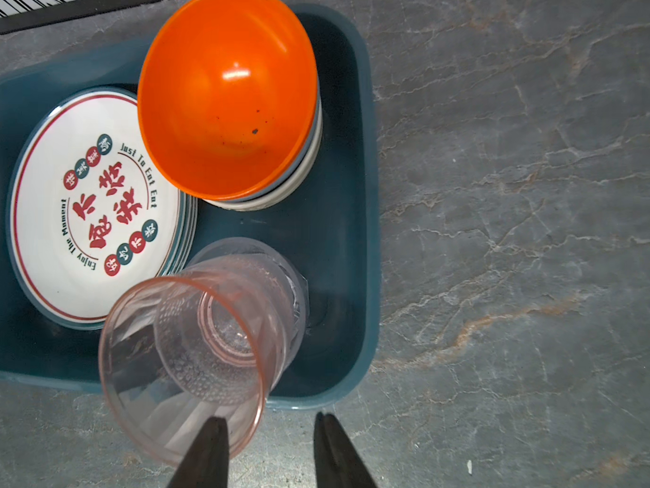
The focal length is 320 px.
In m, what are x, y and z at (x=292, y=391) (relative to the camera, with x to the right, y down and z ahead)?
(-0.022, 0.088, 0.201)

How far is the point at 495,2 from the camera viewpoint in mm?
277

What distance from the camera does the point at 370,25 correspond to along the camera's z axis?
0.28 metres

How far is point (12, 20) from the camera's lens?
1.152 feet

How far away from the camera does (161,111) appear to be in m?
0.19

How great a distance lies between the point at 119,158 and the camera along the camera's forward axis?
26.5 centimetres

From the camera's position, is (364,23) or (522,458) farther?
(364,23)

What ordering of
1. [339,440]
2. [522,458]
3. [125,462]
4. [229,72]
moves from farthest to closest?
1. [125,462]
2. [522,458]
3. [229,72]
4. [339,440]

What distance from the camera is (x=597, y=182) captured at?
0.26m

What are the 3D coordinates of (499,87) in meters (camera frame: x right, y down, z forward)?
(0.128, -0.112, 0.272)

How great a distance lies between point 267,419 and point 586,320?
9.64 inches

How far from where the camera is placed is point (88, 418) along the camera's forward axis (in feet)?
0.92

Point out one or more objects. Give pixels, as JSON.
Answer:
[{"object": "clear tumbler", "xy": [292, 282]}, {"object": "see-through pink tumbler", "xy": [189, 360]}]

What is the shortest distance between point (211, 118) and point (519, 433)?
299mm

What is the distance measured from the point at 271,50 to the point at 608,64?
0.794ft

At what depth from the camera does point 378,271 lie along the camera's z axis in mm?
197

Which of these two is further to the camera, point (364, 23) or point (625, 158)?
point (364, 23)

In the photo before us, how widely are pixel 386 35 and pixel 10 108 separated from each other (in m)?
0.35
